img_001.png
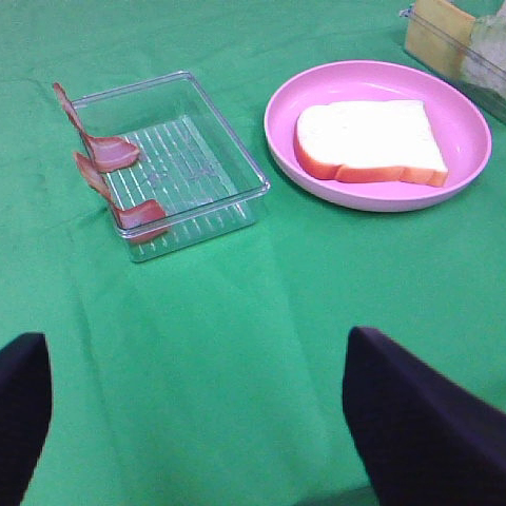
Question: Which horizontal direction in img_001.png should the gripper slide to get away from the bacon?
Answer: right

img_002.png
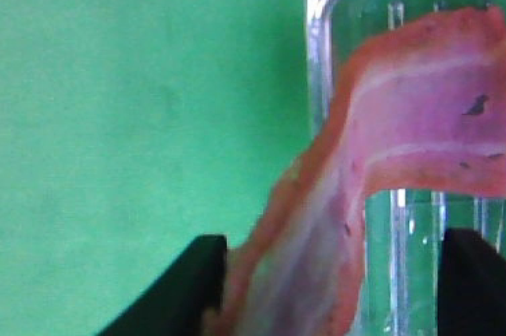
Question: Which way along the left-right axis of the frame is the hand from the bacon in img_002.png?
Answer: left

